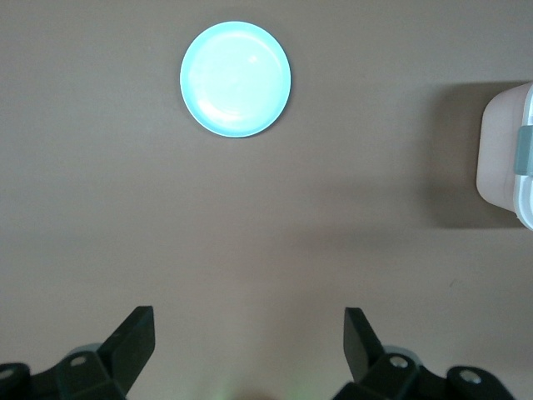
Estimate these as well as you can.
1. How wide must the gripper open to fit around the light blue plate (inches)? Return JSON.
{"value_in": 7.3}
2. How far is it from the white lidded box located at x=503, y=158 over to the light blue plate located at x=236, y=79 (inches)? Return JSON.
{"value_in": 17.3}
